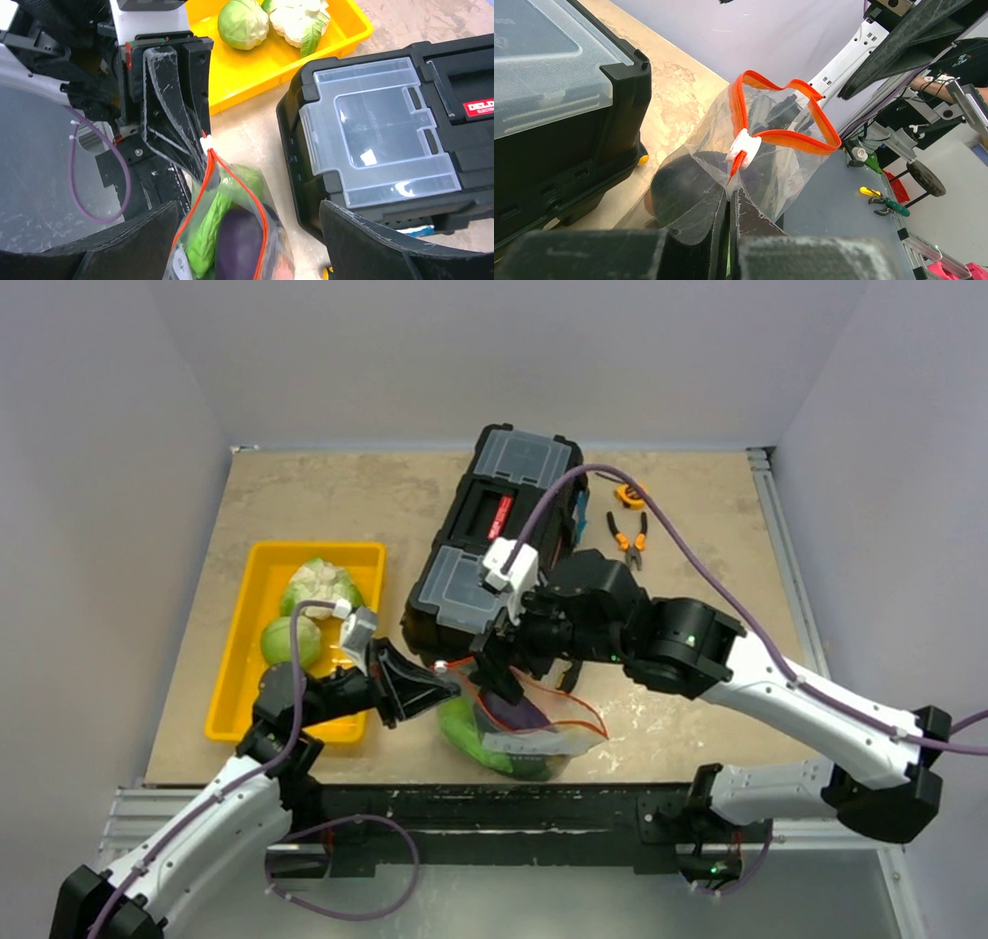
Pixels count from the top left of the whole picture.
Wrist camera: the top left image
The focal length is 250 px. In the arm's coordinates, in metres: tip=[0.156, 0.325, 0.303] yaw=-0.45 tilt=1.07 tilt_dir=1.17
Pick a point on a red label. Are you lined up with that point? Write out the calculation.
Red label: at (479, 108)
Where the gripper would land if lowered straight down: (255, 214)
Error right in the image ≈ 0.219 m
Error up in the image ≈ 0.096 m
Image right, in the arm's axes = (cos(yaw), sin(yaw)) = (cos(-0.45), sin(-0.45)) = (0.900, -0.435)
Image up, in the arm's axes = (-sin(yaw), cos(yaw)) = (0.435, 0.900)
Move = error right · image right + error up · image up = 0.219 · (0.900, -0.435) + 0.096 · (0.435, 0.900) = (0.239, -0.009) m
New position = tip + move = (0.156, 0.325) + (0.239, -0.009) = (0.395, 0.316) m
Distance to move = √(0.239² + (-0.009)²) = 0.239 m
Lined up (within 0.02 m)? 0.239 ≥ 0.02, so no
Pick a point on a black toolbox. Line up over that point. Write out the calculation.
Black toolbox: at (379, 145)
Where the gripper would land if lowered straight down: (255, 214)
Error right in the image ≈ 0.118 m
Error up in the image ≈ 0.060 m
Image right, in the arm's axes = (cos(yaw), sin(yaw)) = (cos(-0.45), sin(-0.45)) = (0.900, -0.435)
Image up, in the arm's axes = (-sin(yaw), cos(yaw)) = (0.435, 0.900)
Move = error right · image right + error up · image up = 0.118 · (0.900, -0.435) + 0.060 · (0.435, 0.900) = (0.132, 0.003) m
New position = tip + move = (0.156, 0.325) + (0.132, 0.003) = (0.288, 0.328) m
Distance to move = √(0.132² + 0.003²) = 0.132 m
Lined up to begin with (within 0.02 m)? 0.132 ≥ 0.02, so no
